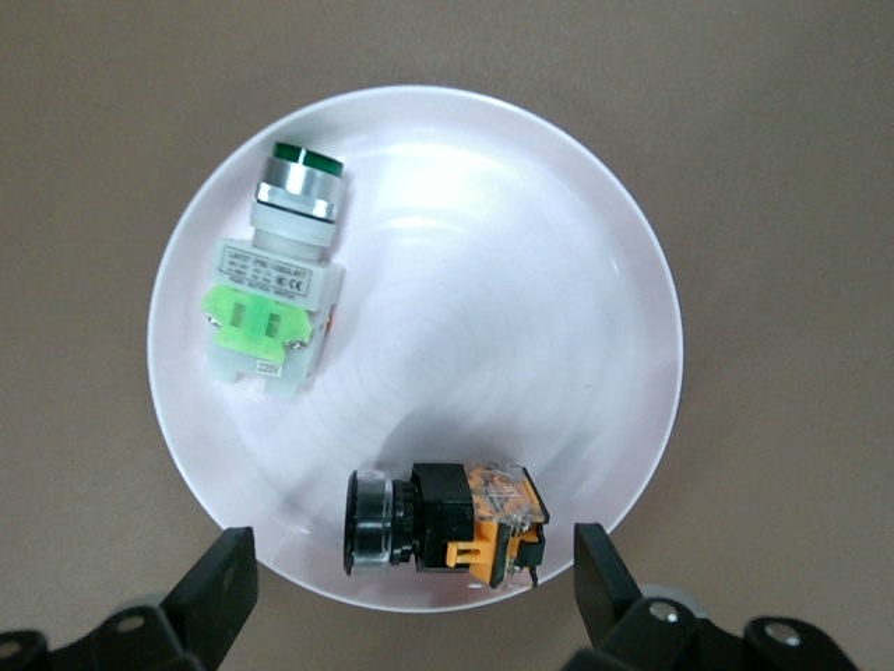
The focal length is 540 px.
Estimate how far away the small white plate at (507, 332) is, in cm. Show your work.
True size ~ 18.5 cm
Opposite edges: (148, 349), (682, 349)
Size in the image = 682 - 148 = 534 px
Depth = focal length * true size / size in the image = 540 * 18.5 / 534 = 18.7 cm
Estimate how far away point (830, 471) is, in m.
0.215
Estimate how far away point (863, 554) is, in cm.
22.0
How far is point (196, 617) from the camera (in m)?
0.115
